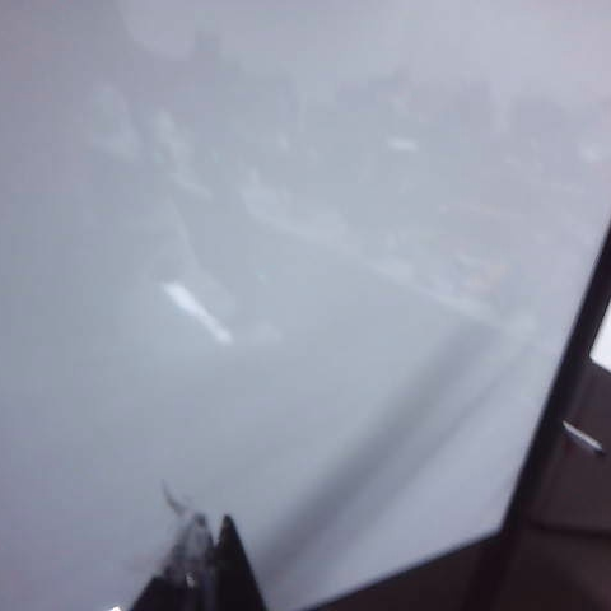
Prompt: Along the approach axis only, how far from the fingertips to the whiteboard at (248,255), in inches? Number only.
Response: 13.8

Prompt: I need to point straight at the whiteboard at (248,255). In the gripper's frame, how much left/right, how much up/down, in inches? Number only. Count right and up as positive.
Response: [-0.3, -4.1]

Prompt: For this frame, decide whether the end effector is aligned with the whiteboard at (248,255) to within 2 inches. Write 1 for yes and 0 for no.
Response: 0

